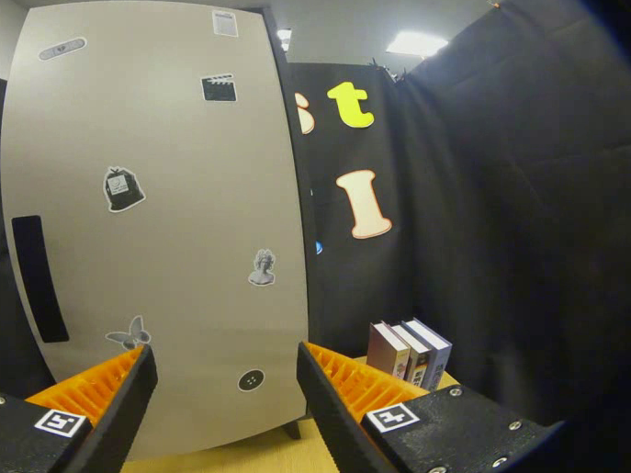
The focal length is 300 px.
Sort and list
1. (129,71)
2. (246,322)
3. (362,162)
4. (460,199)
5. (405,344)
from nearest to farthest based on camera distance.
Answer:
(129,71) < (246,322) < (405,344) < (460,199) < (362,162)

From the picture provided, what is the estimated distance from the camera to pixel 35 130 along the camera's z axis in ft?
0.549

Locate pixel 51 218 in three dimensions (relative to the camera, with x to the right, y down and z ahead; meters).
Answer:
(-0.243, -0.016, 0.193)

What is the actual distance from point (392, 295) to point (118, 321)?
39.45 inches

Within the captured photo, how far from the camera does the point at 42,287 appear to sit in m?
0.188

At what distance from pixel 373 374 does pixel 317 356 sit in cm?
3.6

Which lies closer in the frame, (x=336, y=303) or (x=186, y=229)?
(x=186, y=229)

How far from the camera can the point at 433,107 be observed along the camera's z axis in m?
1.037

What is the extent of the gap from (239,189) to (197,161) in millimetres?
65

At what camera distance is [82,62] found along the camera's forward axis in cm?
18.5

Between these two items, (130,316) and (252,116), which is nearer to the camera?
(130,316)

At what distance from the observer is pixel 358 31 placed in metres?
2.048

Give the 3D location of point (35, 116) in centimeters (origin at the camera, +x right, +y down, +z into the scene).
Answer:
(-26.2, -13.6, 16.3)

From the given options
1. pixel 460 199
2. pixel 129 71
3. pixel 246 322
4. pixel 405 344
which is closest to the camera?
pixel 129 71

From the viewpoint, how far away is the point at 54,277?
0.198m

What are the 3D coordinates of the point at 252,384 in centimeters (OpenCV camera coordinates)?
(-7.5, 24.8, 37.8)

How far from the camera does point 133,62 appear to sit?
22.7cm

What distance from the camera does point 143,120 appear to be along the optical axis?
24.9 centimetres

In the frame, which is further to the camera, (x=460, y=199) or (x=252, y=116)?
(x=460, y=199)

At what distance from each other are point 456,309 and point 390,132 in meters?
0.848

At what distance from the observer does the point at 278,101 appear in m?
0.367

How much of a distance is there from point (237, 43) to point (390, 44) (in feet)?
9.036

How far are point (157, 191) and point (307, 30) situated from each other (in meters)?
2.647
